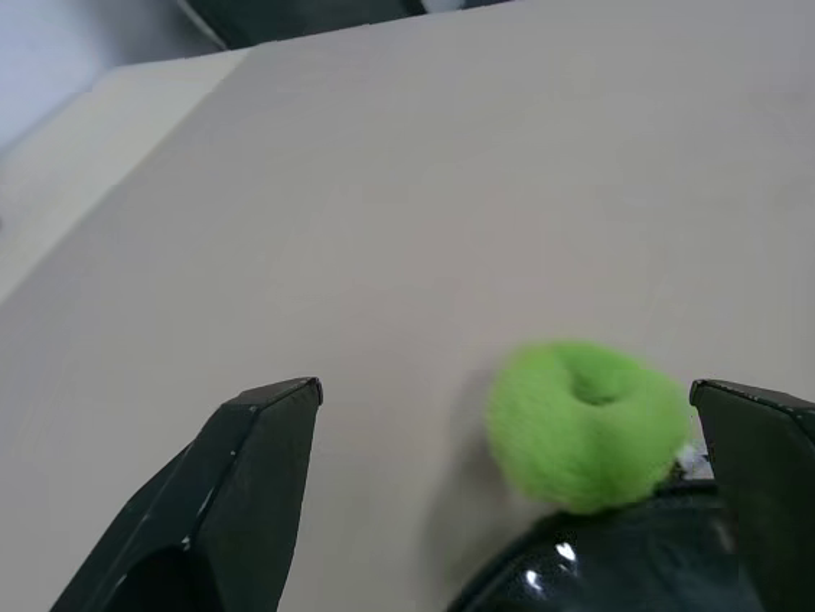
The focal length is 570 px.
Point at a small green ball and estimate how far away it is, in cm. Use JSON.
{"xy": [584, 423], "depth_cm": 14.9}
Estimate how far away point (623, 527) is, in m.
0.147
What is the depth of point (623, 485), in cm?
14.4
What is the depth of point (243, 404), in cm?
7.9
